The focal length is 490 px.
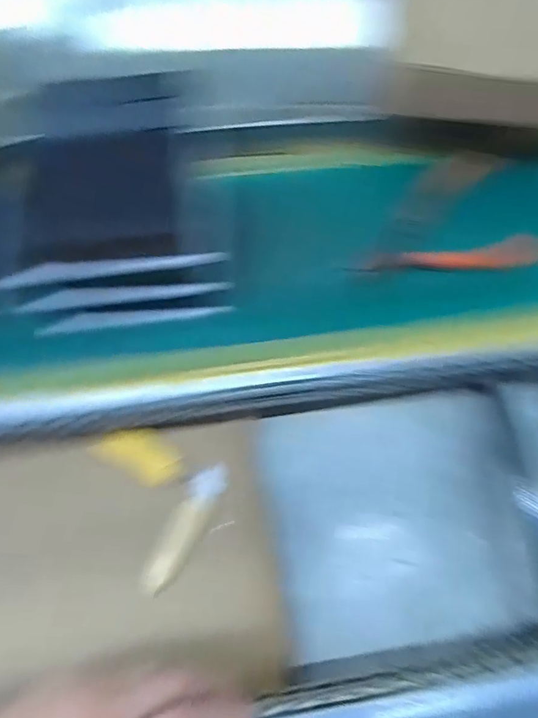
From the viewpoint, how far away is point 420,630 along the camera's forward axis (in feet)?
1.215

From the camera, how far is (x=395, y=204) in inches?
14.52

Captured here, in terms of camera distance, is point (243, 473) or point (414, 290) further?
point (243, 473)

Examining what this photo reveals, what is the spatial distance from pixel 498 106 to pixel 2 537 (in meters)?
0.565

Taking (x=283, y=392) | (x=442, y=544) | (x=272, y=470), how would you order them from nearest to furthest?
(x=283, y=392) → (x=442, y=544) → (x=272, y=470)

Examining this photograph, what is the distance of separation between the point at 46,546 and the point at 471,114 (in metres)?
0.539

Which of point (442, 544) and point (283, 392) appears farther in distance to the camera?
point (442, 544)

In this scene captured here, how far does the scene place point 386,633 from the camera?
37.4 cm

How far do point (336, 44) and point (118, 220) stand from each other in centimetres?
22.9

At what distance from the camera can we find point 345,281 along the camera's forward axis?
0.372 m

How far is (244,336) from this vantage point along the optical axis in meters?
0.384

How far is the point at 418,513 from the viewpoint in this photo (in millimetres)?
402

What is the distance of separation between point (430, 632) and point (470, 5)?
50.0 centimetres

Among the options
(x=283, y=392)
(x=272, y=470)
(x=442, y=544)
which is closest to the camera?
(x=283, y=392)

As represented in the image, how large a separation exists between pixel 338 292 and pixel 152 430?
199mm

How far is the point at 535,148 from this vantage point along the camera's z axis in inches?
15.12

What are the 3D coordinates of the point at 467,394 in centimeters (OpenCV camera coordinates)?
(17.4, 3.1, 41.2)

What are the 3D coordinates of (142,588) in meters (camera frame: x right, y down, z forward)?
(-0.095, 0.174, 0.384)

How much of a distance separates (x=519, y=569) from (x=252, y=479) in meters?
0.226

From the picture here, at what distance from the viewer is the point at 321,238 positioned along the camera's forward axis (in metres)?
0.374

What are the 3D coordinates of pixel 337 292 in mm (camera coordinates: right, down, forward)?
(54, -52, 374)

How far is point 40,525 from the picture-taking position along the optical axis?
470 millimetres
